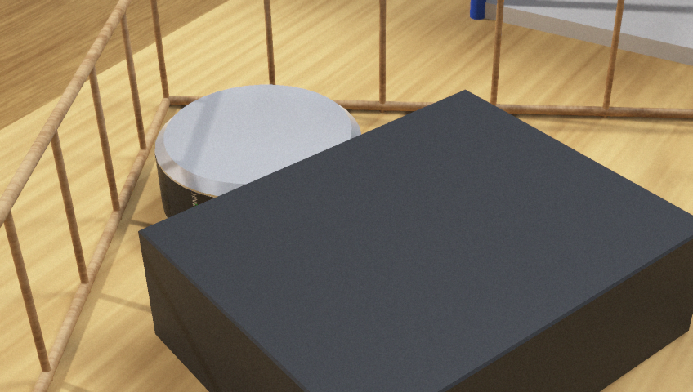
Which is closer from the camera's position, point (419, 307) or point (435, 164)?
point (419, 307)

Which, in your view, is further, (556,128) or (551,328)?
(556,128)

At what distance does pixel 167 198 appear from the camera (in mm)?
424

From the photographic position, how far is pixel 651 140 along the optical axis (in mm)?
485

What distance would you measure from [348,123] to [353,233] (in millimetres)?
93

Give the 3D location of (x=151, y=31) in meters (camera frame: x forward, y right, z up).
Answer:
(2.407, -0.446, 0.377)

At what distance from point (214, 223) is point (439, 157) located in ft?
0.289

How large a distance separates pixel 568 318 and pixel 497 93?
0.660 ft

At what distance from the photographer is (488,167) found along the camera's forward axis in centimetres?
38.2

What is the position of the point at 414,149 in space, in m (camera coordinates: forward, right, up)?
(0.393, 0.025, 0.018)

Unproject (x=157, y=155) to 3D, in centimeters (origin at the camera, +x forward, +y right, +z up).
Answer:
(42.4, -7.6, 1.6)

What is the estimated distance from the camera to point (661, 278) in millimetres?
345

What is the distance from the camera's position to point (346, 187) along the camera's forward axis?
14.68 inches

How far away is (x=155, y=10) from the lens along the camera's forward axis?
1.599 feet

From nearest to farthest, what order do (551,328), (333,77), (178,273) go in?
(551,328), (178,273), (333,77)

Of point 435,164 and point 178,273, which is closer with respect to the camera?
point 178,273

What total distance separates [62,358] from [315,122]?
139mm

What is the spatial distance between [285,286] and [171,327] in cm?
5.8

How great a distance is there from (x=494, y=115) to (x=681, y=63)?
0.590 ft

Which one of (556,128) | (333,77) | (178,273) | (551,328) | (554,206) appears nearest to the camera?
(551,328)

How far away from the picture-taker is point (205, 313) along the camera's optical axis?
333 millimetres

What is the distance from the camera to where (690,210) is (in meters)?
0.440

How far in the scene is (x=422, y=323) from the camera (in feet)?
1.030
